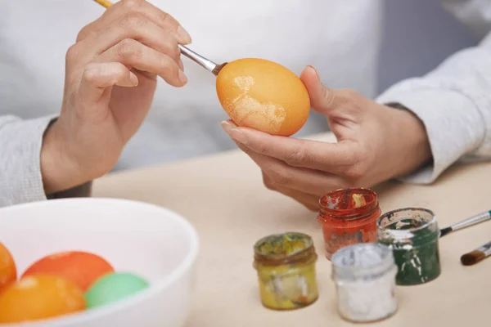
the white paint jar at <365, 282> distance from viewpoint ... 46.9 centimeters
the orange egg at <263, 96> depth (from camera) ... 58.1 centimeters
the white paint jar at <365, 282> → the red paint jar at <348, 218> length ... 7.6 centimeters
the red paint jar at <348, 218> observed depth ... 54.0 centimeters
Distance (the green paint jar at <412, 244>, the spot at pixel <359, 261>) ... 3.7 centimeters
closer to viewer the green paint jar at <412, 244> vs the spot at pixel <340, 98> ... The green paint jar at <412, 244>
